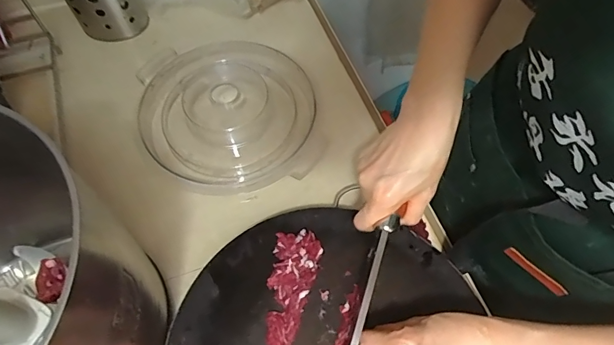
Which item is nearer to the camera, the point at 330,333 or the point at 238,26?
the point at 330,333

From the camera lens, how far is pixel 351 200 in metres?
0.529

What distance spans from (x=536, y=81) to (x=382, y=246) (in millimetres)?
186

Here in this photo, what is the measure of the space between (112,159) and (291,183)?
0.273 m

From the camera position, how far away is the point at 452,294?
436mm

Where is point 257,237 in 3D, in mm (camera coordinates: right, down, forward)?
(-57, 75, 467)

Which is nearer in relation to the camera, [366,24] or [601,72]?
[601,72]

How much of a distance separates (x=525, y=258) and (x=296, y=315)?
0.242 m

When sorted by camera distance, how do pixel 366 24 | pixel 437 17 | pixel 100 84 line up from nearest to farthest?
pixel 437 17, pixel 100 84, pixel 366 24

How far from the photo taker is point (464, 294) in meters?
0.435

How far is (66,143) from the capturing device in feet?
1.883

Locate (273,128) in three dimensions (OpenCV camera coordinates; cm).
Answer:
(-4.6, -6.0, 55.8)

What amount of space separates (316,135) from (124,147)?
0.288 m

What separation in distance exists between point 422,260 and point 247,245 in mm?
200

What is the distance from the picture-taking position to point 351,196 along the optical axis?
52.7cm

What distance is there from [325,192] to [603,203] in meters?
0.316

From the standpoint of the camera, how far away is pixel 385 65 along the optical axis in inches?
42.55

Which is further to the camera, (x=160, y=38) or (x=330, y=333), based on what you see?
(x=160, y=38)

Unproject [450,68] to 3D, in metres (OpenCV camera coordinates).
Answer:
(0.130, -0.094, 0.366)

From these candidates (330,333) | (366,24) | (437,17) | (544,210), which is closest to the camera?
(544,210)

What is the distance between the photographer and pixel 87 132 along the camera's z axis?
0.591 m

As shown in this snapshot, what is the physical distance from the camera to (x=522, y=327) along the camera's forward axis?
339mm

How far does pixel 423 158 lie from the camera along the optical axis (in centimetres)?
36.2
